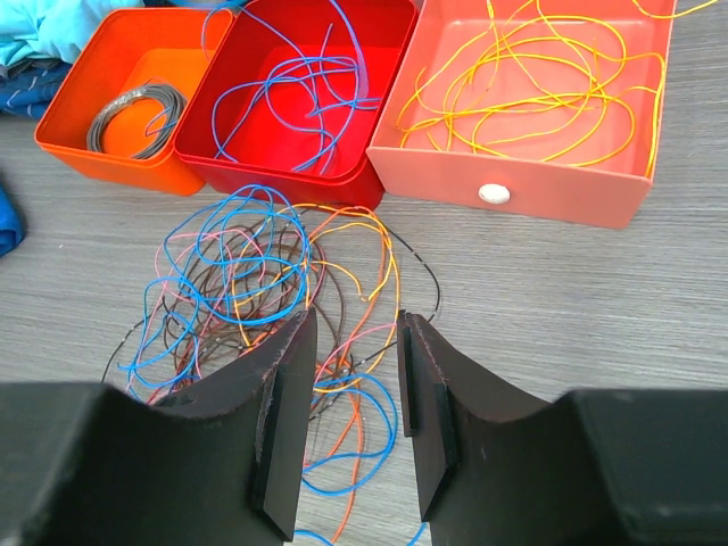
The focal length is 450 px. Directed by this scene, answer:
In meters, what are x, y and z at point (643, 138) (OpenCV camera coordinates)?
(0.201, -0.097, 0.320)

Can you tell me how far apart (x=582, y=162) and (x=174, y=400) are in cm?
34.8

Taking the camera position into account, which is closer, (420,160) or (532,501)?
(532,501)

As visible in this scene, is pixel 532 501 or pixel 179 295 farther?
pixel 179 295

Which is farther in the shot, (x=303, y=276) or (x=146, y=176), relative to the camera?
(x=146, y=176)

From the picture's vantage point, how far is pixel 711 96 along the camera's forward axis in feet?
1.086

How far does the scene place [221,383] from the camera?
86mm

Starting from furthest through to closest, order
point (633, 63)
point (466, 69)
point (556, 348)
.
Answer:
point (466, 69) > point (633, 63) > point (556, 348)

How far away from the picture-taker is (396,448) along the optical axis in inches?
11.97

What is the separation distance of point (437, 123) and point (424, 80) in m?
0.045

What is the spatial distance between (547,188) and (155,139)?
39.7 cm

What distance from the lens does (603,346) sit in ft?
0.955

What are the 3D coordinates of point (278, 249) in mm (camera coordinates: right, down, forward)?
(-76, -20, 387)

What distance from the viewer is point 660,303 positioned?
291 mm

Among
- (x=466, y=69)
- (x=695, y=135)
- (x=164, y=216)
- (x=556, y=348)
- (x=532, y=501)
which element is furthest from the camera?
(x=164, y=216)

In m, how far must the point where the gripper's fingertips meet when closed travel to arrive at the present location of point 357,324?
0.195

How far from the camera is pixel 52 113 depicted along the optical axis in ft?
1.481

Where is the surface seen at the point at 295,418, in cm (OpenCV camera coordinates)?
(-1.7, 3.5, 10.7)

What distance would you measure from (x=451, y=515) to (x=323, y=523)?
26.3 cm

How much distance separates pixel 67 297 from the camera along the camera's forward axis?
0.438 m

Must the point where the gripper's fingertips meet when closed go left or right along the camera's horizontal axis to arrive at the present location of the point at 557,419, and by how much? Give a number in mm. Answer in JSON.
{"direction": "right", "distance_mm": 20}

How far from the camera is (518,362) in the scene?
30.2 cm

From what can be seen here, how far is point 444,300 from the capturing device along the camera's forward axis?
1.089ft

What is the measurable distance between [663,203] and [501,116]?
0.141 m

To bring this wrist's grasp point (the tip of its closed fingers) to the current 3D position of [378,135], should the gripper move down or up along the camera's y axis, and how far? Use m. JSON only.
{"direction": "up", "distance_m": 0.120}

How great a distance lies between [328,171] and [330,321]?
0.139 m

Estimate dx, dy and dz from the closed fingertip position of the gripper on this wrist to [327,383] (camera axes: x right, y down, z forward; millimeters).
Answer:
(-25, 63, 176)
